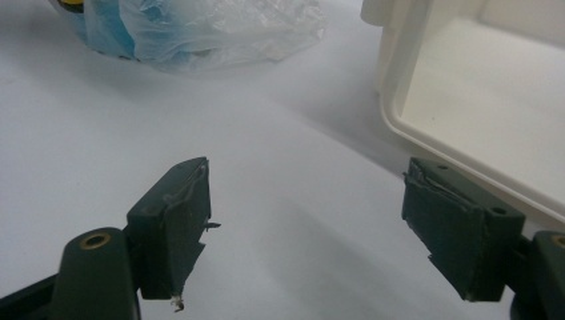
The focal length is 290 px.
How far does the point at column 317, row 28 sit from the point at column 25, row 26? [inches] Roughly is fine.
10 in
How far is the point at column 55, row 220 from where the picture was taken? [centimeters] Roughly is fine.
14 cm
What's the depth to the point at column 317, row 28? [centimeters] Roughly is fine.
24 cm
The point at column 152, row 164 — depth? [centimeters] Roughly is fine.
16 cm
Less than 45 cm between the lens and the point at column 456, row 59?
Yes
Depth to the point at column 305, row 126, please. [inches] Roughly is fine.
7 in
